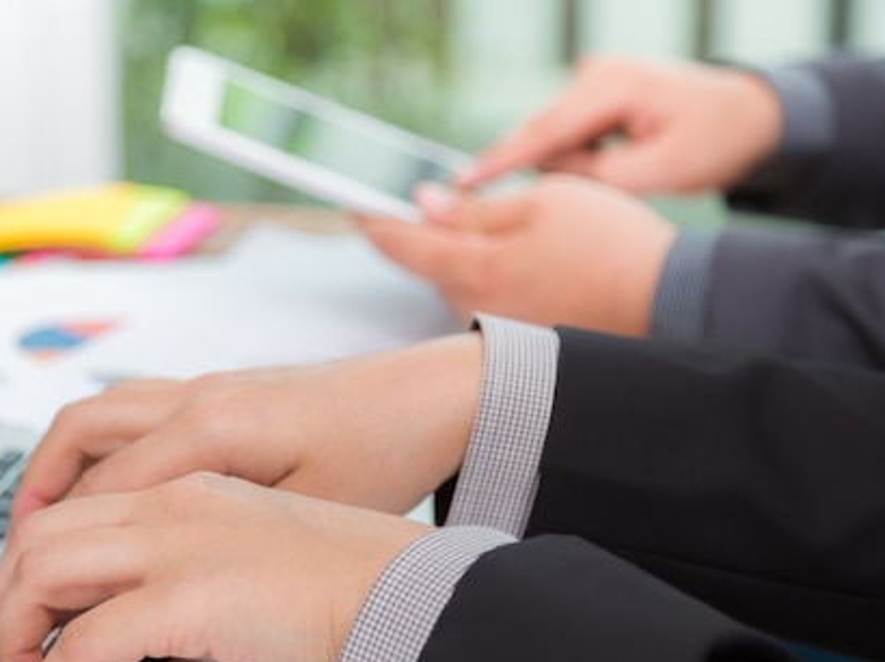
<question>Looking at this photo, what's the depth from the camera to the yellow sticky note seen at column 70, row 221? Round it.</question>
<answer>135 centimeters.</answer>
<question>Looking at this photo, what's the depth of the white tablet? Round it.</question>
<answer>123 centimeters.</answer>
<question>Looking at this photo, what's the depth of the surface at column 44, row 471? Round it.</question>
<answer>91 centimeters.</answer>
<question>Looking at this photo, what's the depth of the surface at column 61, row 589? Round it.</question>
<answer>80 centimeters.</answer>
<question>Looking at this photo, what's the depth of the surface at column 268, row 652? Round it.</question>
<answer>78 centimeters.</answer>
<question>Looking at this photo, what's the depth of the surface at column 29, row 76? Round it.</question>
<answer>179 centimeters.</answer>
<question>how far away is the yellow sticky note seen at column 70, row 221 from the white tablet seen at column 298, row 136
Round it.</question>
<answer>17 centimeters.</answer>
